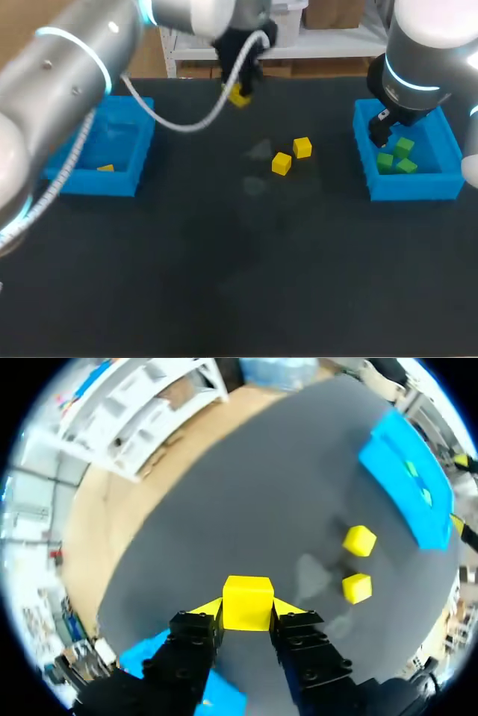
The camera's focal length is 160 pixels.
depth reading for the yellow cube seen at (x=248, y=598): 96 millimetres
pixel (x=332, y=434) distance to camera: 201 millimetres
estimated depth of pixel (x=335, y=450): 199 millimetres
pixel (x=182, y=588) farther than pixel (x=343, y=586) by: 39 millimetres
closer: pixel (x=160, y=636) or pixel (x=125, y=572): Pixel (x=160, y=636)
